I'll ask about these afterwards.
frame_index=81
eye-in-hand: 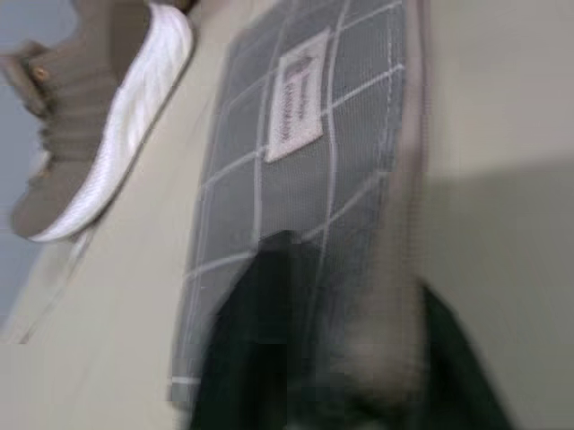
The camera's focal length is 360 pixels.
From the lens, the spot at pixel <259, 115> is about 14.8 cm away.
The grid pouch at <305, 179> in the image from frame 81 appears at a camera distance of 11.4 cm.
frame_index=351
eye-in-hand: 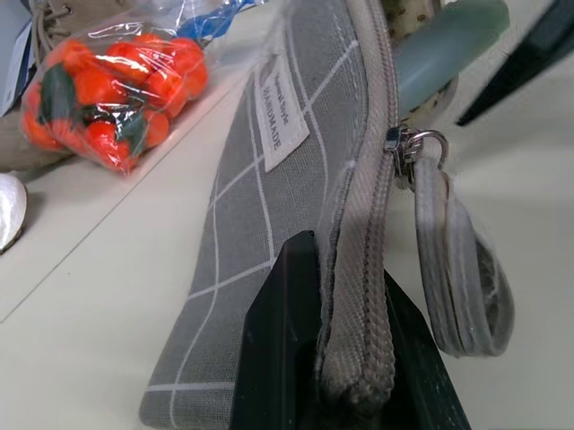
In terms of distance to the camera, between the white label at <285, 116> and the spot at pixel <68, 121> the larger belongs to the spot at pixel <68, 121>.
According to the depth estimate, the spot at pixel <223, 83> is 34.8 cm from the camera.
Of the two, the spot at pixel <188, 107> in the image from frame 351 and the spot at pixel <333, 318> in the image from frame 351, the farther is the spot at pixel <188, 107> in the image from frame 351.
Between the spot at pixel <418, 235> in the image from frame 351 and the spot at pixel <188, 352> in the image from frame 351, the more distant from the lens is the spot at pixel <188, 352> in the image from frame 351.
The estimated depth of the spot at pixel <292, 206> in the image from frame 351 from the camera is 11.4 cm.
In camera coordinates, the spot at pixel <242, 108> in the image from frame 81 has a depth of 16.1 cm.
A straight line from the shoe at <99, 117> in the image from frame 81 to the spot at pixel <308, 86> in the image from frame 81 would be 25.4 cm long.
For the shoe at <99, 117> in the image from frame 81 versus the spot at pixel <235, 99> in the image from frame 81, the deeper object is the shoe at <99, 117> in the image from frame 81.
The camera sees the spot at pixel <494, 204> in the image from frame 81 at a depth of 8.6 cm.
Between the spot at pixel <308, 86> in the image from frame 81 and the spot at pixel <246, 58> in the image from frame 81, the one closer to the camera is the spot at pixel <308, 86> in the image from frame 81.
